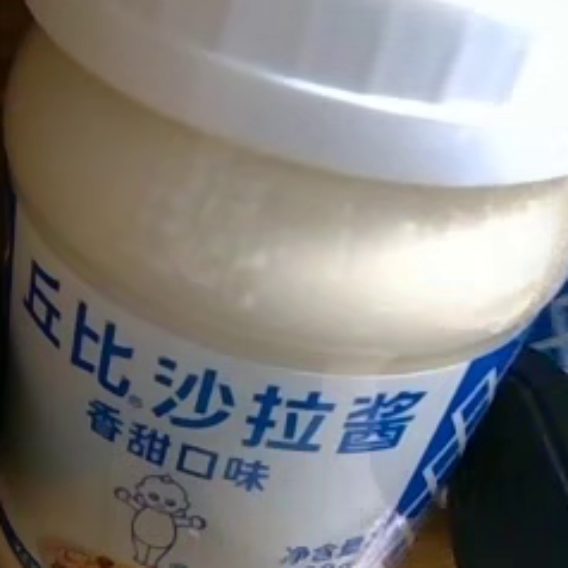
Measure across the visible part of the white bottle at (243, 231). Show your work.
Physical size ≈ 4.3 cm
Edges: (18, 200), (564, 276)
Size in the image = sqrt((564 - 18)^2 + (276 - 200)^2) = 551 px
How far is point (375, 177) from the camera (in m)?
0.06
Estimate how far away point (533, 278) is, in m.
0.07
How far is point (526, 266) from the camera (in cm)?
7.0
